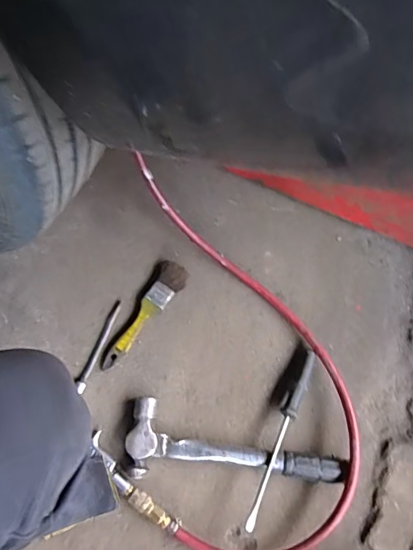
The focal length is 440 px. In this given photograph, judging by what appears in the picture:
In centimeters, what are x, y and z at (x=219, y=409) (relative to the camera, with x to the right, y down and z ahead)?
(1.8, 18.9, 62.1)

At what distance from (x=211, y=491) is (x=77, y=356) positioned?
0.260 m

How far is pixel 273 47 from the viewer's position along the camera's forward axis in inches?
21.29

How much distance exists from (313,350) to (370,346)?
9.4 centimetres

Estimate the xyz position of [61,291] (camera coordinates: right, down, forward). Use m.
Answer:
(-0.222, 0.026, 0.673)

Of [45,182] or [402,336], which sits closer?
[45,182]

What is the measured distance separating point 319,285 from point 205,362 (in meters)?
0.211

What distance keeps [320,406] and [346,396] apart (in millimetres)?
46

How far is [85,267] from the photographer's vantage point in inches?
27.09

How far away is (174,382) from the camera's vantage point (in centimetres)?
63.0

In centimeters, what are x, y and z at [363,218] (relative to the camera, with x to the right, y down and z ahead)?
(24.3, -8.7, 69.1)

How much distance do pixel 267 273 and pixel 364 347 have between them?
0.593ft

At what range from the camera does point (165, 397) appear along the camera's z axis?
62.1 cm

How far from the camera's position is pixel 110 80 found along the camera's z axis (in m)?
0.502

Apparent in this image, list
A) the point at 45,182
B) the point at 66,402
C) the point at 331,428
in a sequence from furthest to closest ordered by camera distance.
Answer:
the point at 331,428, the point at 45,182, the point at 66,402

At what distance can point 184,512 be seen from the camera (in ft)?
1.885

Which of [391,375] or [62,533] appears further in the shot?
[391,375]

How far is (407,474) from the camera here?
594mm

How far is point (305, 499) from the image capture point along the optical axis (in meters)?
0.586

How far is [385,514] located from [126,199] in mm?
582

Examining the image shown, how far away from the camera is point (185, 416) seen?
612 mm

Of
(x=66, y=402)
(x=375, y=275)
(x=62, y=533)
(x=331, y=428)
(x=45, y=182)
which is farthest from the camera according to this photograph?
(x=375, y=275)

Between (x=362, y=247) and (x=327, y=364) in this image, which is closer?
(x=327, y=364)
